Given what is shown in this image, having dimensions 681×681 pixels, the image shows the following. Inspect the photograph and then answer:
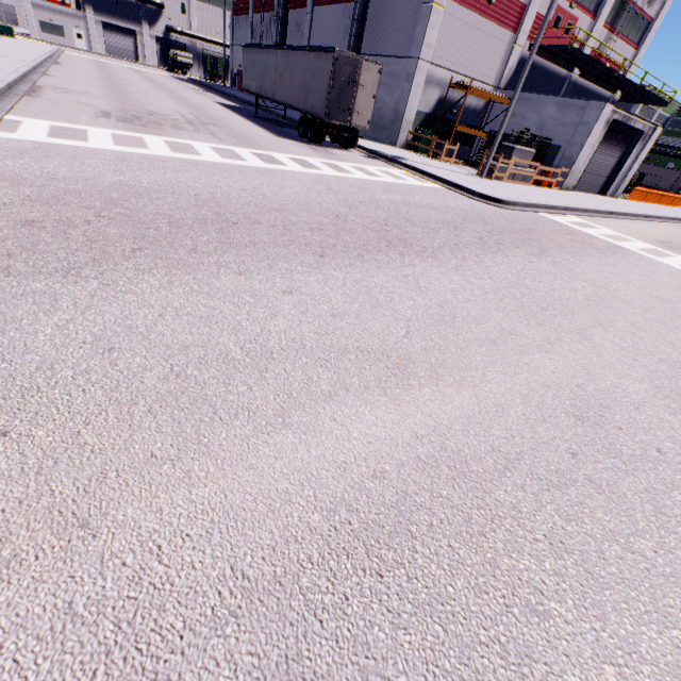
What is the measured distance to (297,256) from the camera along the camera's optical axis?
5.54 m

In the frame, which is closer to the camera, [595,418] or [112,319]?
[112,319]

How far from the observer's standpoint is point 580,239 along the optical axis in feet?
38.0

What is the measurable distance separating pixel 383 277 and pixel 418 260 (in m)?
1.40

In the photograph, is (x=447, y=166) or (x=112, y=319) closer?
(x=112, y=319)

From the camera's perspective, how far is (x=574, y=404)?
3775mm

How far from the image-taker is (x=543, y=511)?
2582 mm

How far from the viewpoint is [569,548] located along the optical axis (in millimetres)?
2381

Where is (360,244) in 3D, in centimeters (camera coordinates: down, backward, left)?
(-188, -666, -39)

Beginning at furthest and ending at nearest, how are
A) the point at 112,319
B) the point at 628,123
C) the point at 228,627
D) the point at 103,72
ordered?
the point at 103,72 → the point at 628,123 → the point at 112,319 → the point at 228,627

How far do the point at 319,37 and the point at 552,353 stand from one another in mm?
36804

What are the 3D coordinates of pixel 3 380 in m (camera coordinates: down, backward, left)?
(0.30, -2.55, 2.52)

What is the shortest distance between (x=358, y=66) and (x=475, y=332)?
655 inches

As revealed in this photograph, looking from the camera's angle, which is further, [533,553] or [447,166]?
[447,166]

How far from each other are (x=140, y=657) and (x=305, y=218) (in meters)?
7.03

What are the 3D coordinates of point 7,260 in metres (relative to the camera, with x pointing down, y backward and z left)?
(-0.90, -3.82, 3.73)

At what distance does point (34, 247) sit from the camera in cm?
415

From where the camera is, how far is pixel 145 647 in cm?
156

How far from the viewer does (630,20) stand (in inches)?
1099

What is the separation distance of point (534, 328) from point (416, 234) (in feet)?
12.6

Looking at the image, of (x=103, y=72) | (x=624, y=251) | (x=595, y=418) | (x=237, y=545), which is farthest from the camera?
(x=103, y=72)

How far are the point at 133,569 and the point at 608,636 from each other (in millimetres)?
2702

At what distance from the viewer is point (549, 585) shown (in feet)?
7.05
